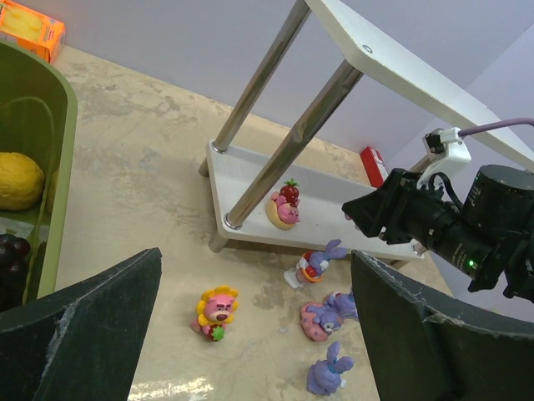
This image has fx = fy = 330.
Going sideways, which direction moves the gripper away from the lemon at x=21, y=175: right or left? -> right
Is the small purple long-eared plastic bunny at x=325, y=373 more than 30 inches distant from the gripper fingertips along a straight line? Yes or no? -> no
To place the small purple long-eared plastic bunny at the lemon, would a person move it down or up in the picture? -> up
With a forward move of 10 inches, do the fingertips end up beyond where they'd be level with the lemon? Yes or no? -> yes
